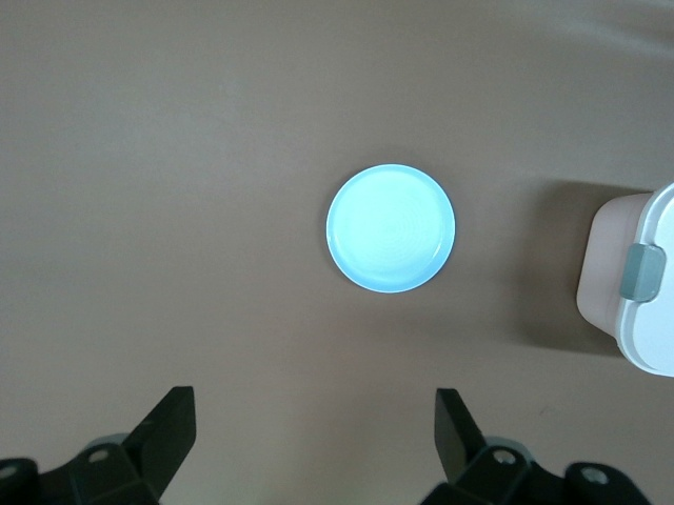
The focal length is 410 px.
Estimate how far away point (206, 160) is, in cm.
58.7
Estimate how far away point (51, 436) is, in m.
0.640
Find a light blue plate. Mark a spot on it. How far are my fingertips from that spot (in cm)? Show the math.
Where the fingertips would meet: at (314, 411), depth ≈ 16.4 cm
Light blue plate: at (392, 226), depth ≈ 59.8 cm
Forward = object depth - fingertip depth = 59.8 - 16.4 = 43.4 cm
Right of the fingertips ≈ 8.6 cm
Down from the fingertips ≈ -10.7 cm
Straight-line distance = sqrt(forward^2 + right^2 + down^2) = sqrt(43.4^2 + 8.6^2 + (-10.7)^2) = 45.5 cm
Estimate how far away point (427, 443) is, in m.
0.651
